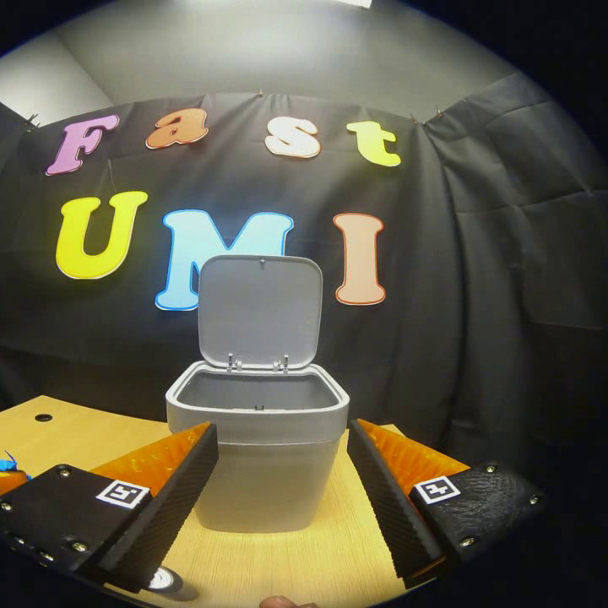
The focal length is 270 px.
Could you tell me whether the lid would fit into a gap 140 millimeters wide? nope
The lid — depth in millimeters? 414 millimeters
